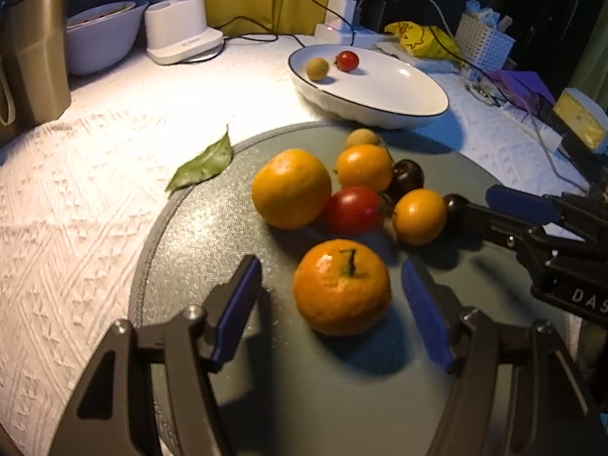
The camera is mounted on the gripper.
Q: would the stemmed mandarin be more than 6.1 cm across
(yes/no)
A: No.
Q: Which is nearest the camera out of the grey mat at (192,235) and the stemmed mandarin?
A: The stemmed mandarin.
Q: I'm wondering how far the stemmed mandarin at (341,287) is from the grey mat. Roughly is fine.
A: 9 cm.
